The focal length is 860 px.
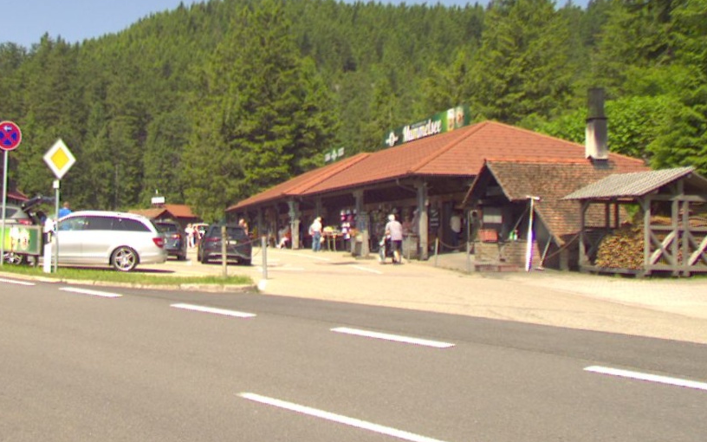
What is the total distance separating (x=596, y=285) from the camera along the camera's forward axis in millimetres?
23984

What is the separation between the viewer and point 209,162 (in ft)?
240

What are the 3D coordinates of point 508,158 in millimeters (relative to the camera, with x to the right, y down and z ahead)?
(5842, -2430, 35937)

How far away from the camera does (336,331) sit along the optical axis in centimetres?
1049

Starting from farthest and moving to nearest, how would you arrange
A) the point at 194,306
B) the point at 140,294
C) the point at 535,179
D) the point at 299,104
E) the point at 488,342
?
the point at 299,104 > the point at 535,179 > the point at 140,294 > the point at 194,306 > the point at 488,342

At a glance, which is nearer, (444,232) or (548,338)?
(548,338)

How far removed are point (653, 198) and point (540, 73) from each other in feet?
163

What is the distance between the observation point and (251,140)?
7429cm

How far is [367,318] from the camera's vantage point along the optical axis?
492 inches

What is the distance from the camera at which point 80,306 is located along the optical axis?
1216 centimetres

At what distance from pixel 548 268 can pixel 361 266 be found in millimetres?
6214

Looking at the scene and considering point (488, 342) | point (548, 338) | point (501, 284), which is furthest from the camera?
point (501, 284)

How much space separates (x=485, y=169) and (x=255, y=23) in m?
47.6

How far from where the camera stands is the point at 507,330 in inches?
466

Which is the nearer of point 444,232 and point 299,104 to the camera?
point 444,232

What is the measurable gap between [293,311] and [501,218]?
889 inches

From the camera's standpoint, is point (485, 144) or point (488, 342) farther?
point (485, 144)

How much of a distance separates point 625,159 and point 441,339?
1148 inches

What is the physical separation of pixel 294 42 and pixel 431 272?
50.1 meters

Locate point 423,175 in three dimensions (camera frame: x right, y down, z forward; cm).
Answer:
(238, -162, 3256)

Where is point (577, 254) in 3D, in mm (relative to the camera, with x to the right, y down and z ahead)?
(6744, 959, 29025)

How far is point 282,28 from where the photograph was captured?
7513cm

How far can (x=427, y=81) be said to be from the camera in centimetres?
8007
